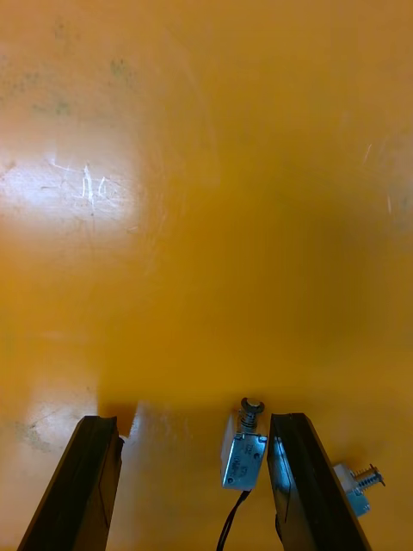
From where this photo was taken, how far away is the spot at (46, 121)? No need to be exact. Approximately 9 cm
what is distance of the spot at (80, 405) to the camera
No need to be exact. Approximately 11 cm
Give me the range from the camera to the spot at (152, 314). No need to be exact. Approximately 10 cm
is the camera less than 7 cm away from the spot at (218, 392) Nope
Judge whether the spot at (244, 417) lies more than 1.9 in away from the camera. Yep
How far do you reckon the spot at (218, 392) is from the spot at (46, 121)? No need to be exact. Approximately 9 cm
